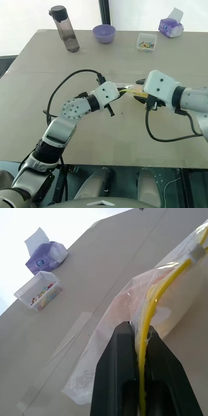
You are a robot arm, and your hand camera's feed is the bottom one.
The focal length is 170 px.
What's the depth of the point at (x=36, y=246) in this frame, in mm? It's roughly 609 mm from the lens.
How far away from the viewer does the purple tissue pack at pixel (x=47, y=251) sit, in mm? 593 mm, roughly.
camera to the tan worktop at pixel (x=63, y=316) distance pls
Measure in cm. Depth: 35.1 cm.
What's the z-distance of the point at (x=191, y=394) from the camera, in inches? Depth: 2.1 in.
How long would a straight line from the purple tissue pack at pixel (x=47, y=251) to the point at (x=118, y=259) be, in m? It's about 0.311 m.
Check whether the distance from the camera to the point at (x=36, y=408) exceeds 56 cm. nope
